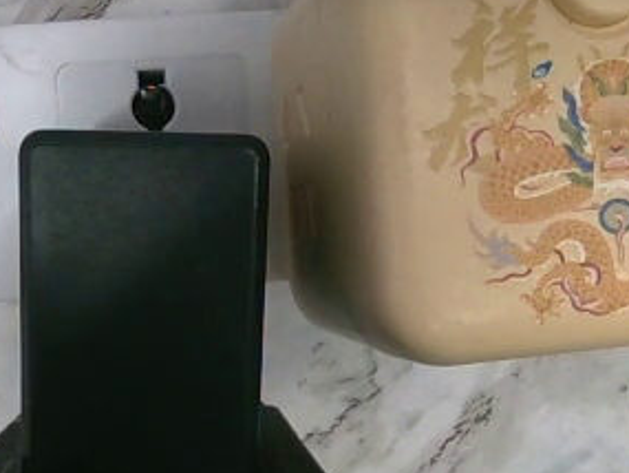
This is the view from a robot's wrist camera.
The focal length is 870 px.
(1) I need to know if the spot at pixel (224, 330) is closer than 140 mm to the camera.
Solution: Yes.
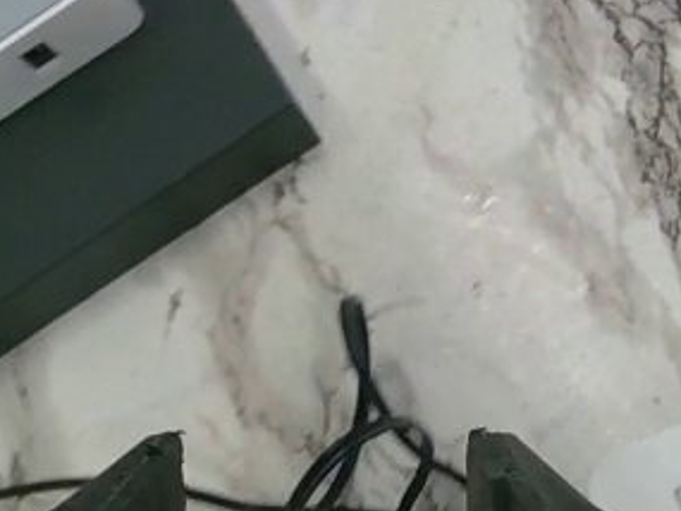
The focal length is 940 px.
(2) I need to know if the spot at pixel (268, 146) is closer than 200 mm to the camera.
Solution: No.
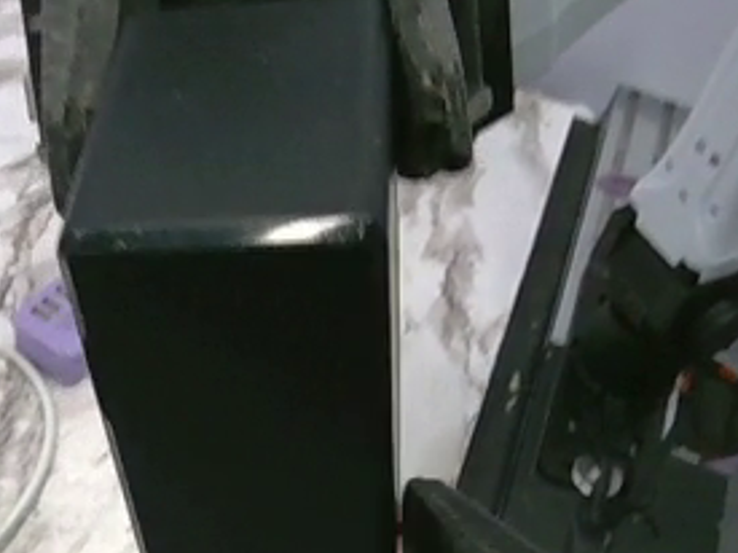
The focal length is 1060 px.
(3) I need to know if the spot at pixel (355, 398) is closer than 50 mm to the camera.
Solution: No.
